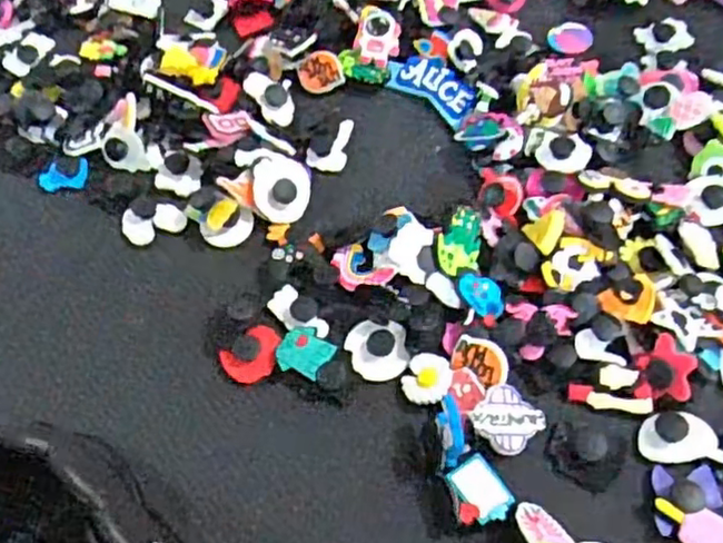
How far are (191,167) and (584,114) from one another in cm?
19.3

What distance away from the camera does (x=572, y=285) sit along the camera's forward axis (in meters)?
0.305

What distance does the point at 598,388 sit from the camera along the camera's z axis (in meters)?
0.283

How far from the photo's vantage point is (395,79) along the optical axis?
0.384 metres

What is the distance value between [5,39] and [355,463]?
1.074ft

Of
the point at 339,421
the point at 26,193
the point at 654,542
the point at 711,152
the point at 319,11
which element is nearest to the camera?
the point at 654,542

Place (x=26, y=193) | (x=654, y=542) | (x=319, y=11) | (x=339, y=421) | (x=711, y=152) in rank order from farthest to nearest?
(x=319, y=11)
(x=26, y=193)
(x=711, y=152)
(x=339, y=421)
(x=654, y=542)

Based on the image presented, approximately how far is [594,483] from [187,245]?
0.677 ft

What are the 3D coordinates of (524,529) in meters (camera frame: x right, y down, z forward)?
(0.057, 0.089, 0.252)

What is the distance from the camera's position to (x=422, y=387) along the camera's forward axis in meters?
0.287

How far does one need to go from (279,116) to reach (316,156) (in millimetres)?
33

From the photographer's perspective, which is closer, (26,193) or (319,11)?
(26,193)

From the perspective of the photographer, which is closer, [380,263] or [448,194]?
[380,263]

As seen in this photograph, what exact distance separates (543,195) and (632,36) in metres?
0.129

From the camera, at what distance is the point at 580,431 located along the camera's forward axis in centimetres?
27.9

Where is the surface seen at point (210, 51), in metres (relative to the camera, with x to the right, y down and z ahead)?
(-0.084, -0.122, 0.403)

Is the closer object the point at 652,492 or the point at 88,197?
the point at 652,492

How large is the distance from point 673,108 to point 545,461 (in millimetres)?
188

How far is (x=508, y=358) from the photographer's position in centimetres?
28.9

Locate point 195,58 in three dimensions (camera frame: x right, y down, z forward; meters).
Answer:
(-0.091, -0.116, 0.394)

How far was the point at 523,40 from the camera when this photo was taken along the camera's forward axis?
0.390 metres

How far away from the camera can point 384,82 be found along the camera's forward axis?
38.4 centimetres

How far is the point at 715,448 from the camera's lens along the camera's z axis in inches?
10.50
